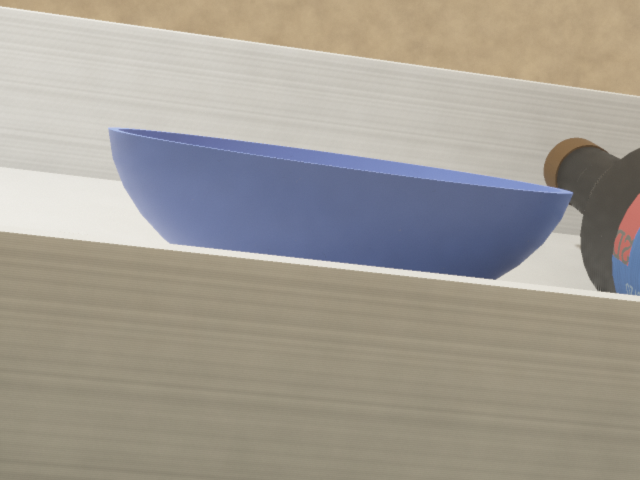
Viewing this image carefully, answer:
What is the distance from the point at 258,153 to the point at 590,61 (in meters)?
3.270

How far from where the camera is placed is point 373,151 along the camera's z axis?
0.789 meters

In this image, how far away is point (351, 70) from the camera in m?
0.777

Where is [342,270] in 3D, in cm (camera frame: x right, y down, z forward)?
(0.5, 0.7, 38.2)

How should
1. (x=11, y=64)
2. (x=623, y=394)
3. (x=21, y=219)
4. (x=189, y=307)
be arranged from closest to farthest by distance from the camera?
(x=189, y=307)
(x=623, y=394)
(x=21, y=219)
(x=11, y=64)

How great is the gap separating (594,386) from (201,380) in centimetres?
9.6

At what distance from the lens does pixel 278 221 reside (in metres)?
0.428

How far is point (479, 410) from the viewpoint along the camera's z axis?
39.8 centimetres

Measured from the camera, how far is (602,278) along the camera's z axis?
2.122 ft

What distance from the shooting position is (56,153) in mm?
760

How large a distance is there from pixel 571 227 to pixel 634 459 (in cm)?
41.7

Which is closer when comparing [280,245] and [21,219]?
[280,245]

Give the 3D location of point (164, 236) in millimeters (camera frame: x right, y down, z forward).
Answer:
(-44, -1, 468)

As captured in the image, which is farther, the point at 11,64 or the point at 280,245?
the point at 11,64

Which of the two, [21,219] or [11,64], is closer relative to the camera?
[21,219]

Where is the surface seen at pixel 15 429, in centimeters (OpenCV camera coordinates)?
(-6.9, 4.3, 37.7)

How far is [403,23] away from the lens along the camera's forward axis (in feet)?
12.328

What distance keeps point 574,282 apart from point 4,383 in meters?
0.394

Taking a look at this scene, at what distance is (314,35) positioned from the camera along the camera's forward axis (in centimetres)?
378.5

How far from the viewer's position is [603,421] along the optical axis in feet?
1.329

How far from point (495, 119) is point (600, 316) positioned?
16.02 inches

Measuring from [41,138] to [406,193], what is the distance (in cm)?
36.9

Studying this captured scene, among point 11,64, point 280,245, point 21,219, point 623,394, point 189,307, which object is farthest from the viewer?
point 11,64
